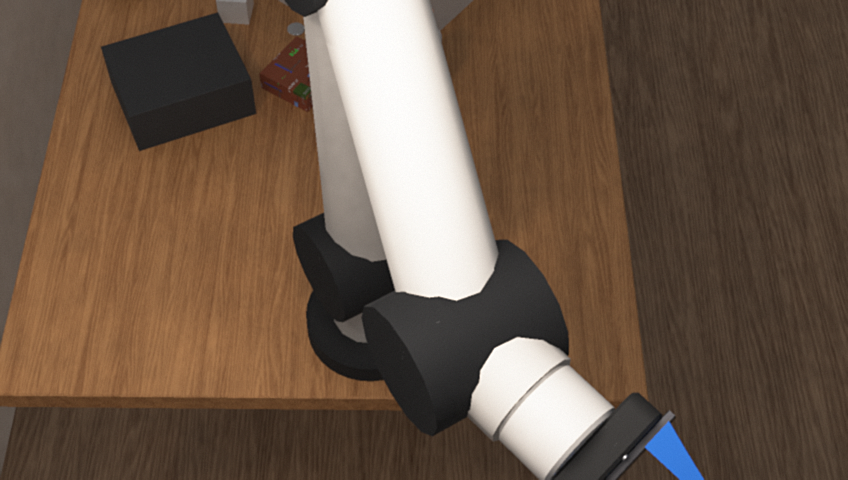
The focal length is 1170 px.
- depth reading for the point at [796, 9]: 8.9 feet
- closer: the block at [235, 11] or the point at [329, 303]: the point at [329, 303]
- viewer distance to the box at [179, 80]: 4.6 feet
- estimated 3D distance, the box at [179, 80] to the block at [235, 11]: 0.6 feet
- the point at [438, 14] camera range: 5.0 feet
